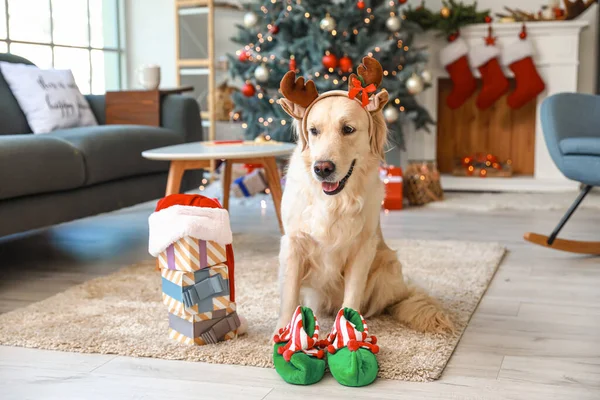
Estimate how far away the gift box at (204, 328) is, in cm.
183.1
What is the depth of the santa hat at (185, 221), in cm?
182.1
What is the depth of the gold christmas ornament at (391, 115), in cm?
453.9
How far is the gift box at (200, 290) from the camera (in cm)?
181.1
